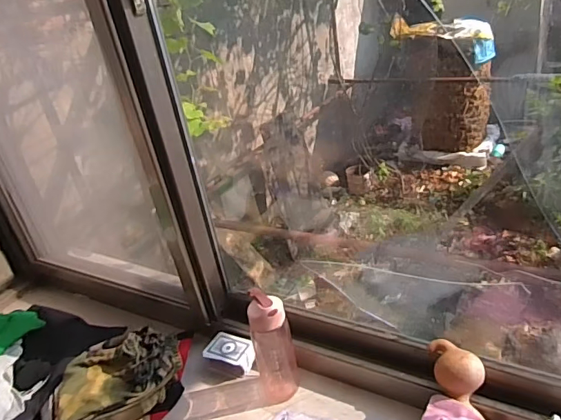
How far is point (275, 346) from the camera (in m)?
0.731
